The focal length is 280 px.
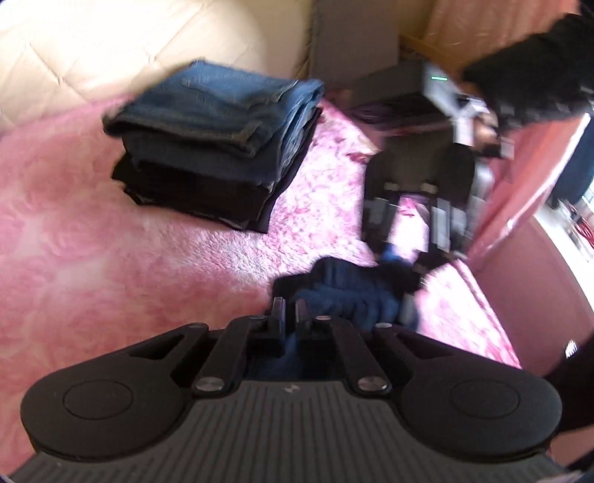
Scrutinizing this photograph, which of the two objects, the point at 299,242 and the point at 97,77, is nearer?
the point at 299,242

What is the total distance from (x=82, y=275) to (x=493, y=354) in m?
0.502

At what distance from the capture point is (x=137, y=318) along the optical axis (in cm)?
22.5

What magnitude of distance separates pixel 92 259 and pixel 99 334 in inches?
3.52

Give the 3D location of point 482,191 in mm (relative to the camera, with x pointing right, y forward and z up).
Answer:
(132, 155, 35)

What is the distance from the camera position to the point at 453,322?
28.2 centimetres

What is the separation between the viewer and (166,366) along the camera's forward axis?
0.066 m

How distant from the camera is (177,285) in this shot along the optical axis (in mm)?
256

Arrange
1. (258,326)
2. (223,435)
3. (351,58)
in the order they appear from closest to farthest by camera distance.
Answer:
(223,435) → (258,326) → (351,58)

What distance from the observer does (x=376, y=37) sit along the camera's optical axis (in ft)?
2.058

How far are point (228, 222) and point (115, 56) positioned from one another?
0.516 m

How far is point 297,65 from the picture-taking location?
0.643 metres

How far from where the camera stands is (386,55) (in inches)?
26.65

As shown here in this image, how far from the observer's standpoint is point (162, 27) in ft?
1.380

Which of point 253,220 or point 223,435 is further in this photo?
point 253,220

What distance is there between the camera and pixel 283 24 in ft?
1.805

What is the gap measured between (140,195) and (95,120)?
27.7 centimetres

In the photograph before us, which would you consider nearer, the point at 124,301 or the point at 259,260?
the point at 124,301

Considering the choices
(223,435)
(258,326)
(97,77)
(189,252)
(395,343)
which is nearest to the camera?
(223,435)

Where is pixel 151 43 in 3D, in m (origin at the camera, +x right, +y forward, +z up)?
(-0.322, 0.431, 0.449)

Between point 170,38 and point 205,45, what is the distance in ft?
0.294

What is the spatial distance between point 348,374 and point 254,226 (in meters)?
0.257

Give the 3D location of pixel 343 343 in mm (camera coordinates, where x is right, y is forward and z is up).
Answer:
(17, 87, -34)
